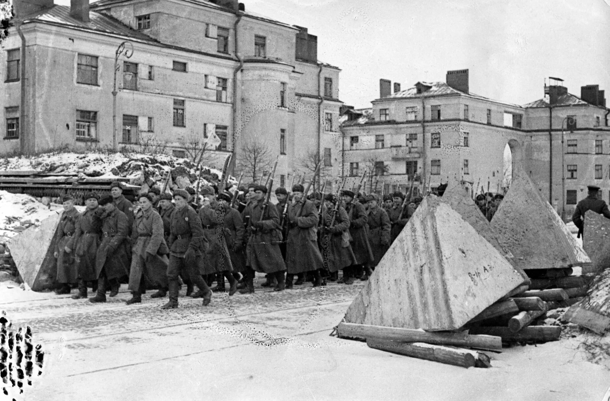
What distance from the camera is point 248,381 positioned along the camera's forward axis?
656 cm

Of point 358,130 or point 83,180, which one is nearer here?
point 83,180

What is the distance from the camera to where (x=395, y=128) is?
71.4 ft

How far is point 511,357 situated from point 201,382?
3.07 m

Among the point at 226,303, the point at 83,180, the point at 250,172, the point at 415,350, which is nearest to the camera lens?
the point at 415,350

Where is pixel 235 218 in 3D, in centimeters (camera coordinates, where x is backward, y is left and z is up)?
(-1294, 116, -29)

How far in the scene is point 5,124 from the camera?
2869 cm

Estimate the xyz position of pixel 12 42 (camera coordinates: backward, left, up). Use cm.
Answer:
(-2664, 997, 540)

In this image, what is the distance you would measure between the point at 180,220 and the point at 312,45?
823 inches

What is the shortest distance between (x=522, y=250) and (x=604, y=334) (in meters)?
1.69

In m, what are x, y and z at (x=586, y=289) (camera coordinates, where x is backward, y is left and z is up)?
(-9.34, -3.37, -1.07)

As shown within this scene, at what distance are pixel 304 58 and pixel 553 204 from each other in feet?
36.3

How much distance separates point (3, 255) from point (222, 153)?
1788 cm

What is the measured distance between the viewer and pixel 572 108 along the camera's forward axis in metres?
38.1

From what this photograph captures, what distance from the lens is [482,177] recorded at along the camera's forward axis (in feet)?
90.3

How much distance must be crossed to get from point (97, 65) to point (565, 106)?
66.8ft

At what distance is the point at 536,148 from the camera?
28625 millimetres

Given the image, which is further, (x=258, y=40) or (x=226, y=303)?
(x=258, y=40)

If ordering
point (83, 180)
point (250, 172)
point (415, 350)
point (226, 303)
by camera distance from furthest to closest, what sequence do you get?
point (250, 172) → point (83, 180) → point (226, 303) → point (415, 350)

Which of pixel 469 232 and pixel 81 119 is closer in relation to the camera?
pixel 469 232

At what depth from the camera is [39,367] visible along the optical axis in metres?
6.71

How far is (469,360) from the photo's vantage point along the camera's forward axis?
698 centimetres

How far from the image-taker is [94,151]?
23.8m
